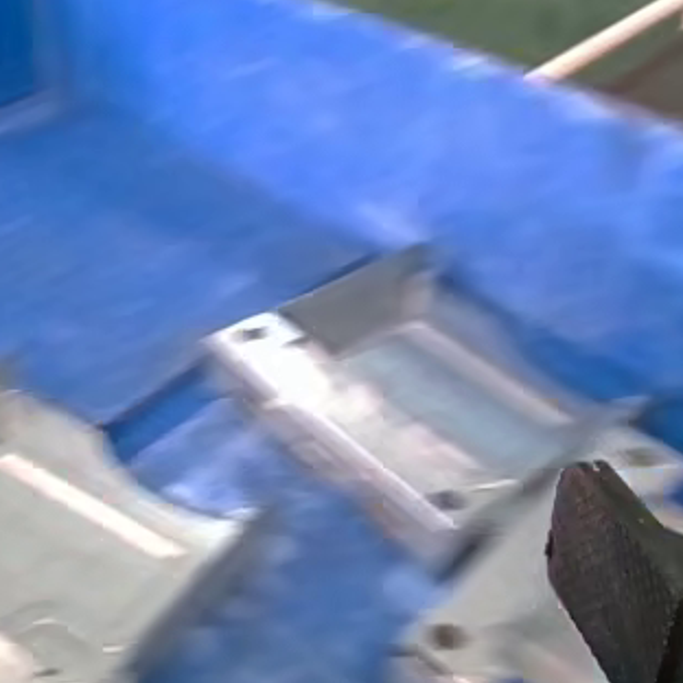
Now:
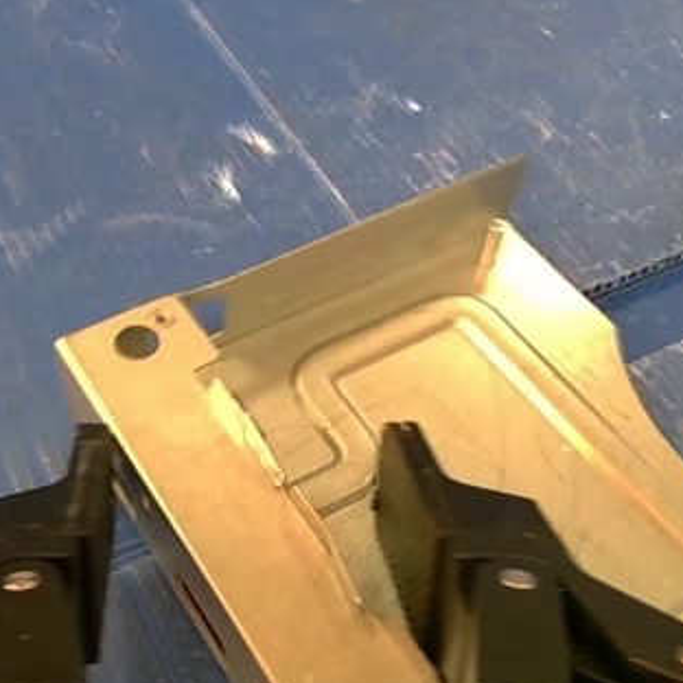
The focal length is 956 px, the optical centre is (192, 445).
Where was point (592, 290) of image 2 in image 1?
[104, 422]
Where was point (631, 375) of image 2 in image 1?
[128, 475]
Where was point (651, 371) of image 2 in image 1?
[140, 469]
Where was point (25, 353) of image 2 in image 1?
out of view
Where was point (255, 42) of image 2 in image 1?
out of view
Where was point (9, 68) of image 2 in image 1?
out of view
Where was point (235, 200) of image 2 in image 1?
out of view
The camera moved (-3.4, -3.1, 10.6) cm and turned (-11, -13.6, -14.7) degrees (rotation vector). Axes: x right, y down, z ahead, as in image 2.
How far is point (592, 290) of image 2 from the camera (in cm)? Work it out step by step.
In image 1: (104, 422)
Lens distortion: small
Without the rotation = (104, 422) rotated by (11, 13.6, 14.7) degrees = (364, 243)
Parallax in x = 364 - 592 = -228 px
Pixels from centre = 364 - 192 = 172 px
Depth = (focal length * move right - pixels from centre * move ahead) / parallax = (956 * (-3.4) - 172 * 10.6) / (-228) = (-3250.4 - 1823.2) / (-228) = -5073.6 / (-228) = 22.3 cm
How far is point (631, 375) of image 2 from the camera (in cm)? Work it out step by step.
In image 1: (128, 475)
Lens distortion: small
Without the rotation = (128, 475) rotated by (11, 13.6, 14.7) degrees = (374, 302)
Parallax in x = 374 - 631 = -257 px
Pixels from centre = 374 - 192 = 182 px
Depth = (focal length * move right - pixels from centre * move ahead) / parallax = (956 * (-3.4) - 182 * 10.6) / (-257) = (-3250.4 - 1929.2) / (-257) = -5179.6 / (-257) = 20.2 cm
